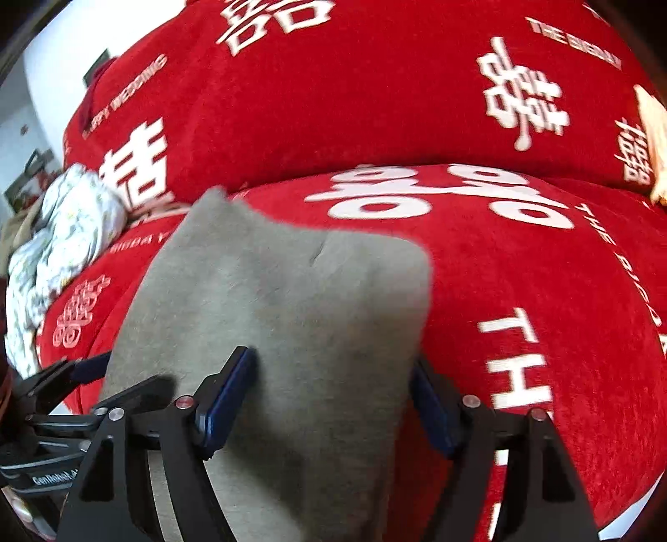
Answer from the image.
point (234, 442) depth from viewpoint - 3.7in
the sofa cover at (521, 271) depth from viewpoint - 6.6in
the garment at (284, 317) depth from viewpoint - 5.3in
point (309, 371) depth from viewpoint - 4.4in
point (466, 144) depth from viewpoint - 12.7in
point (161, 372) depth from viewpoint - 4.7in
